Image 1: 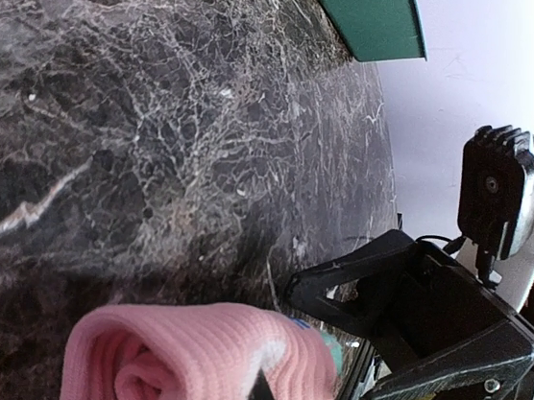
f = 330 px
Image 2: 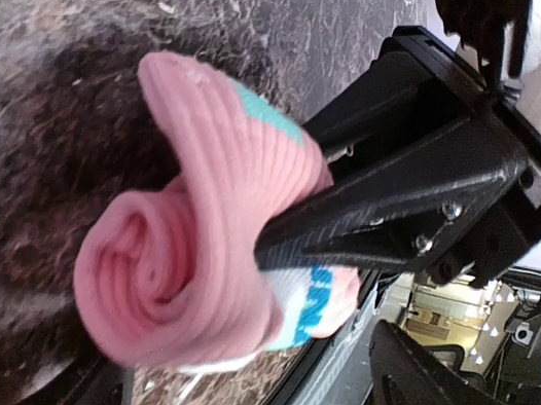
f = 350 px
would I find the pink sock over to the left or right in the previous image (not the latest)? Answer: left
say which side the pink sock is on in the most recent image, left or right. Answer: left
